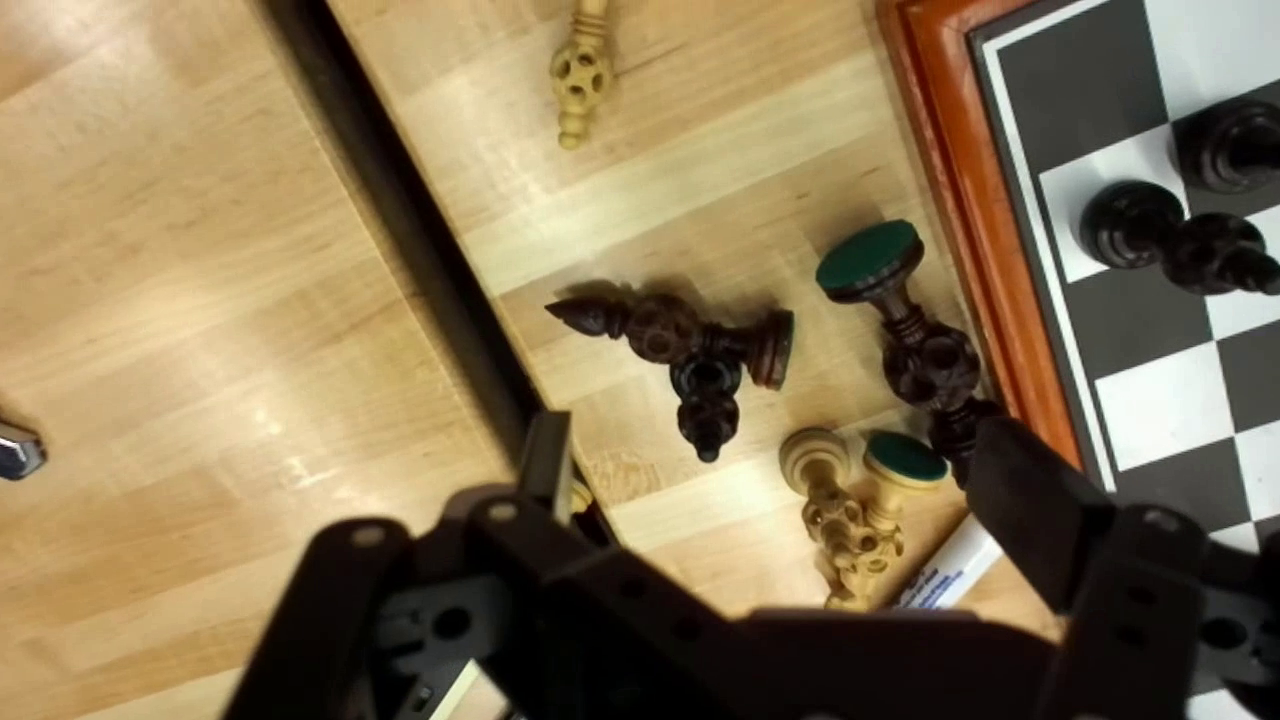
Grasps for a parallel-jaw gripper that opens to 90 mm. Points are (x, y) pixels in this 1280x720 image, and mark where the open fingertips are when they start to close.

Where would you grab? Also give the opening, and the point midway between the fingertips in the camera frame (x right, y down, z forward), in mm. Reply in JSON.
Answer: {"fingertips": [[807, 296], [919, 206]], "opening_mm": 49, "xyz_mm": [79, -39, 262]}

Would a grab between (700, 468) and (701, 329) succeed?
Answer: Yes

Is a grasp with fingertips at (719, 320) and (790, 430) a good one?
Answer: No

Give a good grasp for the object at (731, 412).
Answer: [[653, 386], [764, 415]]

